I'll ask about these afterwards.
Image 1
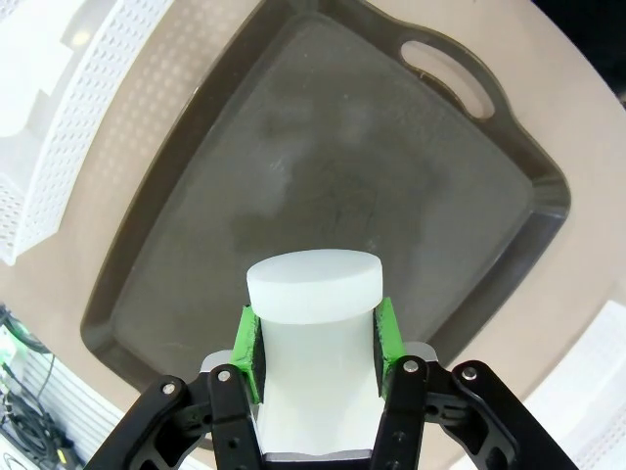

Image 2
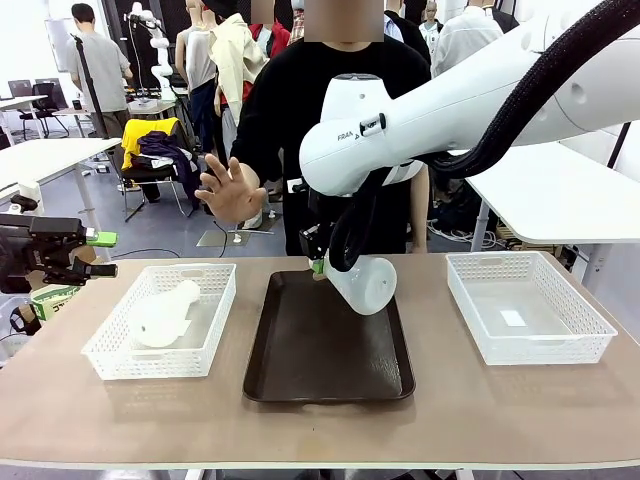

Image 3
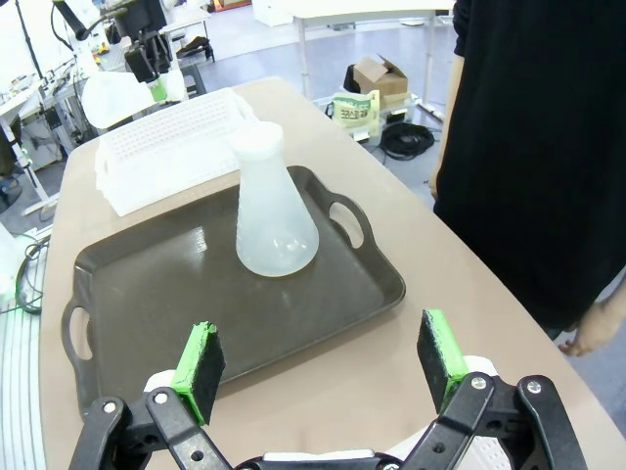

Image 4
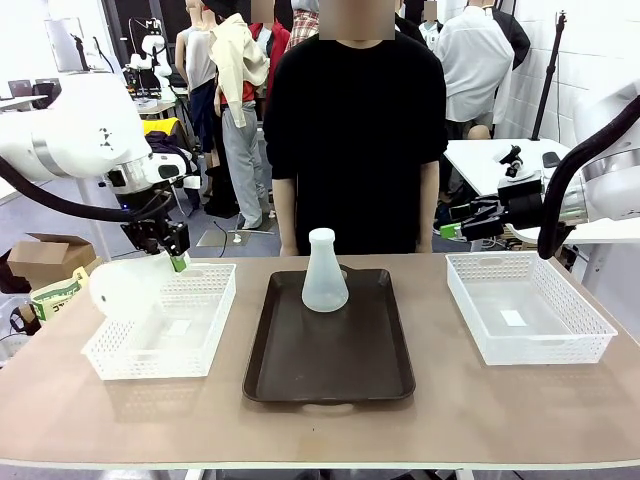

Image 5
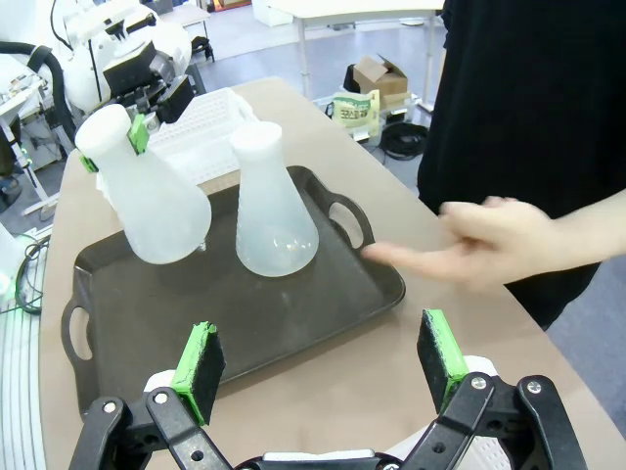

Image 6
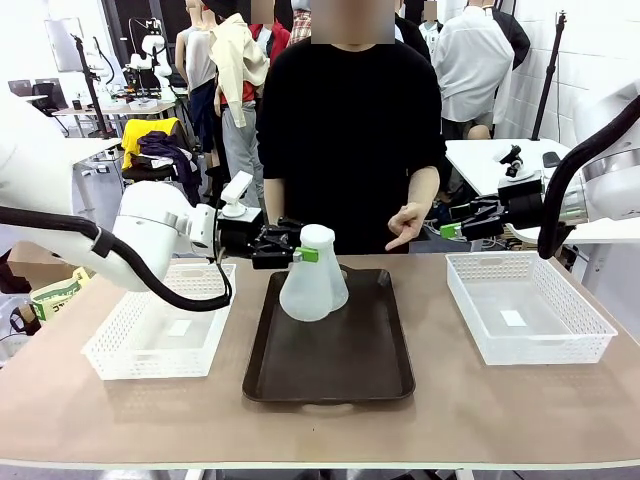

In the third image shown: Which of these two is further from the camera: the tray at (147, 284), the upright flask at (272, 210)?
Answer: The tray
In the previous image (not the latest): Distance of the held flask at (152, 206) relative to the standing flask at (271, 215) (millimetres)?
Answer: 124mm
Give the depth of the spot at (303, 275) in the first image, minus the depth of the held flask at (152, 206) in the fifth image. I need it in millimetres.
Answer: -200mm
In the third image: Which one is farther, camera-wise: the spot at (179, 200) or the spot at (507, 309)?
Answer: The spot at (179, 200)
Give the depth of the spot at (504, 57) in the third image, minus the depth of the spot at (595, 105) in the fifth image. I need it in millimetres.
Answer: 68mm
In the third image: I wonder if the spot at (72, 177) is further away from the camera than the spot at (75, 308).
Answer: Yes
